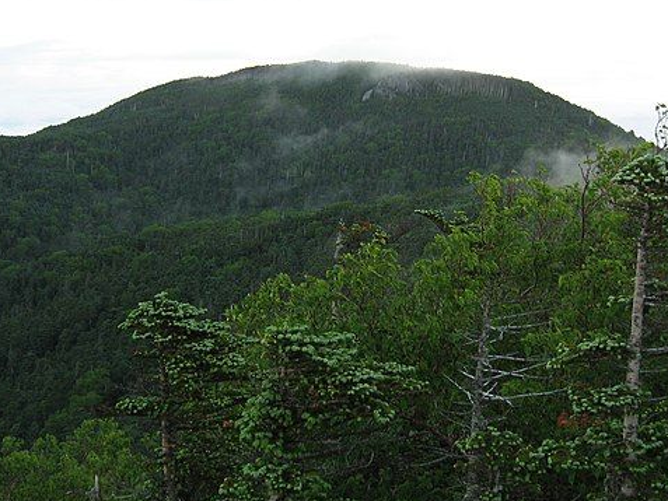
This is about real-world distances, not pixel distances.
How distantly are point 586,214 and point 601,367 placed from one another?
5.96 meters

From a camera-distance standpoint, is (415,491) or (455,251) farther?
(415,491)

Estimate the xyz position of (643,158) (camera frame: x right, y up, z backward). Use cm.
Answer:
(450, 133, -1046)

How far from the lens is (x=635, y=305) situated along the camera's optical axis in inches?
464

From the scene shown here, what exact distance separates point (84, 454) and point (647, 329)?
51.3 meters

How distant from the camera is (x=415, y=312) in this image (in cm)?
1757

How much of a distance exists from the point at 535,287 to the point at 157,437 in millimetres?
8881

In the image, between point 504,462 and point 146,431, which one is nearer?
point 504,462

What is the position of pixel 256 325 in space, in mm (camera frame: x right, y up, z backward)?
(-2113, -2061, -20695)

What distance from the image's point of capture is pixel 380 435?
16.7 metres

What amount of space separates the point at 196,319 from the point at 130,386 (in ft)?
6.69

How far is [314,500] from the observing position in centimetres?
1254

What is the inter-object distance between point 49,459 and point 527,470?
46.4 meters

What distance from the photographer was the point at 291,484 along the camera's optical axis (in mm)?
12138

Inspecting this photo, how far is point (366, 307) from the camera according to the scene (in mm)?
18530

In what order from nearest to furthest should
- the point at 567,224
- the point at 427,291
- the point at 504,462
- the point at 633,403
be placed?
1. the point at 633,403
2. the point at 504,462
3. the point at 427,291
4. the point at 567,224

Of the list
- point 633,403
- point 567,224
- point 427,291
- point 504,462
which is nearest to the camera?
point 633,403

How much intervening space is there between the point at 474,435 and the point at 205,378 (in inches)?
212

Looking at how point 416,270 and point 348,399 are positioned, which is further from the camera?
point 416,270

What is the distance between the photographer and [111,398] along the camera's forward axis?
53.3ft

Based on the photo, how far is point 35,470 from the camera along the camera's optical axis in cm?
4892

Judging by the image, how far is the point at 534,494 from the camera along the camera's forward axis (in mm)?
16267

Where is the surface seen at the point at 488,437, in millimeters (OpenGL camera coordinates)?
(2717, -3280, -13064)
